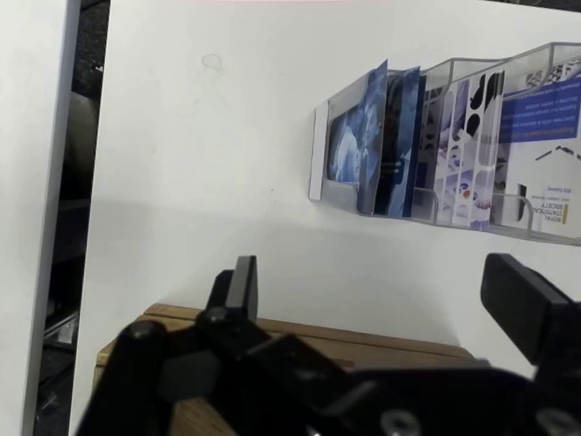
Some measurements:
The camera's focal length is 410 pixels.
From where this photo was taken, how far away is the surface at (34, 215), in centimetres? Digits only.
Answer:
45.1
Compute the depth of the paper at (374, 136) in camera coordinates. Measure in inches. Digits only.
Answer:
11.7
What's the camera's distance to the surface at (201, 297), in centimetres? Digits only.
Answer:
47.0
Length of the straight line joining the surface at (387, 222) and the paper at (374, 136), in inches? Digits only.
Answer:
7.2
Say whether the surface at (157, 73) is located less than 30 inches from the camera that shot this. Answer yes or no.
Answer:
yes
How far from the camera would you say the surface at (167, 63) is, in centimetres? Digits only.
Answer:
45.0
